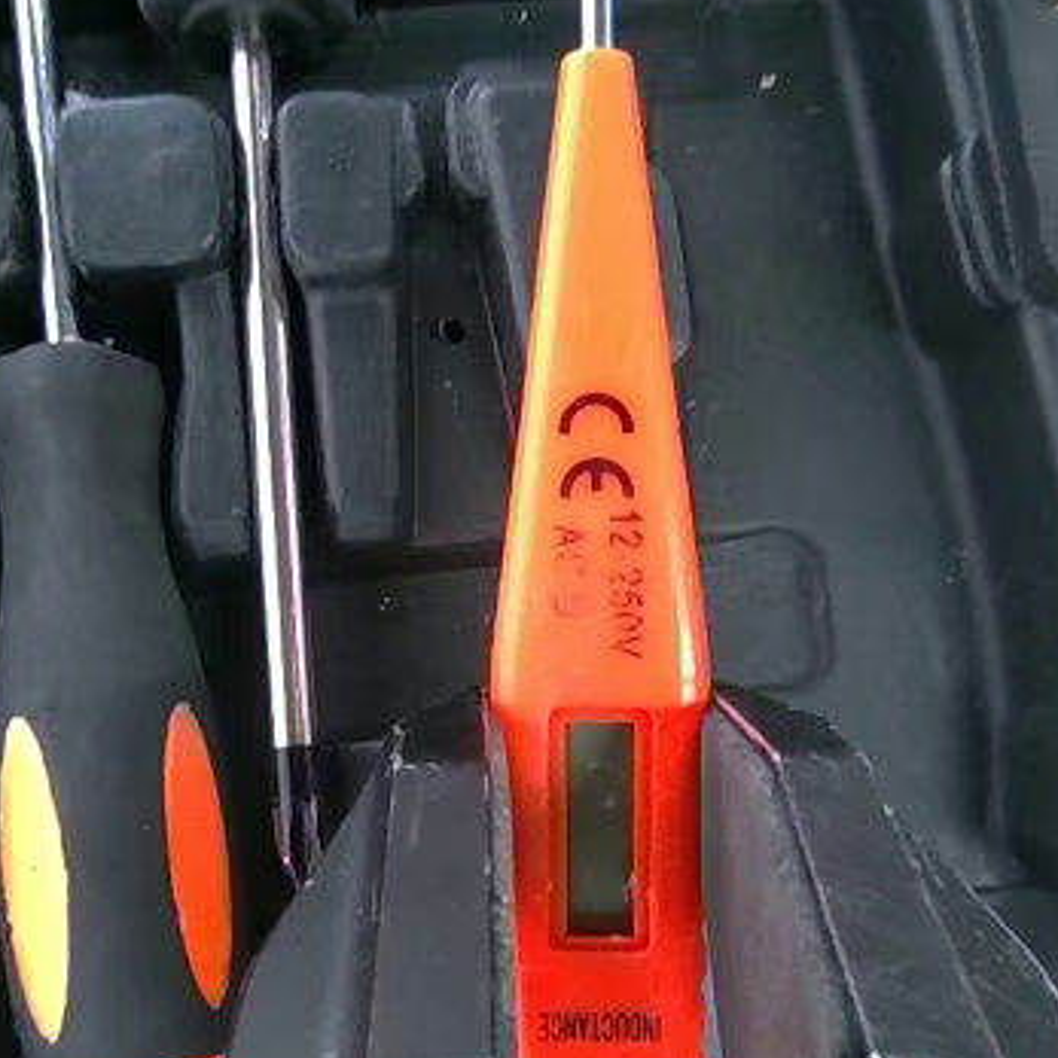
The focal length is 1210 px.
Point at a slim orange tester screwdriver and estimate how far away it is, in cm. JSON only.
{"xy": [589, 538], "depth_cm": 9.1}
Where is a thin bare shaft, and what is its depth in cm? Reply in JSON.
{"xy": [263, 446], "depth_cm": 12.7}
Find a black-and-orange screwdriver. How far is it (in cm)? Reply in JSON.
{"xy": [108, 812], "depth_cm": 11.7}
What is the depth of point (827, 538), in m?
0.143
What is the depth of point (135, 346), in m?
0.134
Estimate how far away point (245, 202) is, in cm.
12.9
